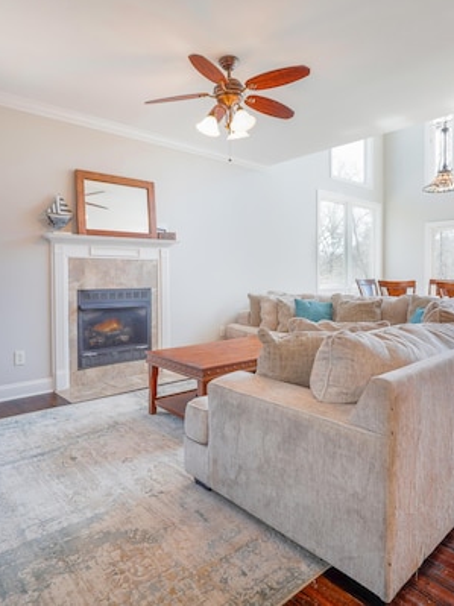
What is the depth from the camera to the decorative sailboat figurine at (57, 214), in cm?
367.4
